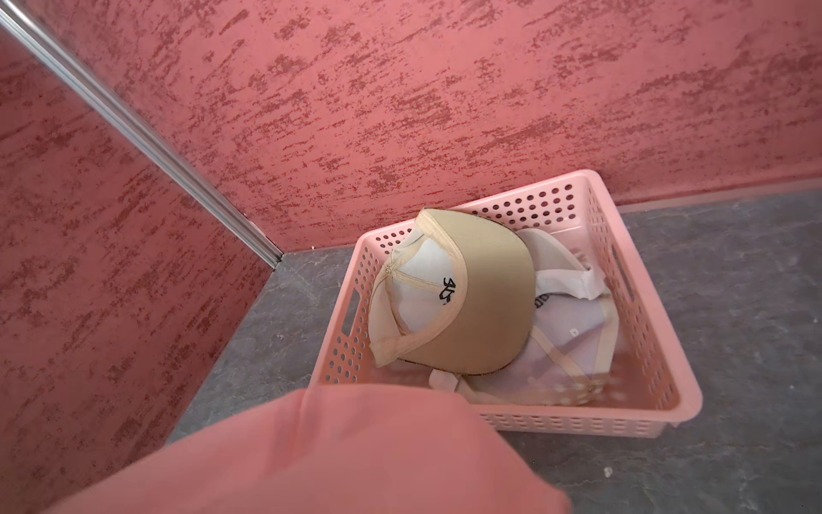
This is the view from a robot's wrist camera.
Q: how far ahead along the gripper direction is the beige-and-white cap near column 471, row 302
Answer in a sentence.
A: The remaining forward travel before the fingers are even with the beige-and-white cap near column 471, row 302 is 22.5 cm.
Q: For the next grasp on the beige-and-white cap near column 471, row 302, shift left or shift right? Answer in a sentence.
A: Compared with the jaws, the beige-and-white cap near column 471, row 302 is off to the right.
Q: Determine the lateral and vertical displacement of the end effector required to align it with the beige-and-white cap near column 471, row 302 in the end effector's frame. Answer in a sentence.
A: The alignment correction needed for the beige-and-white cap near column 471, row 302 in the tool frame is 7.7 cm right and 12.0 cm down.
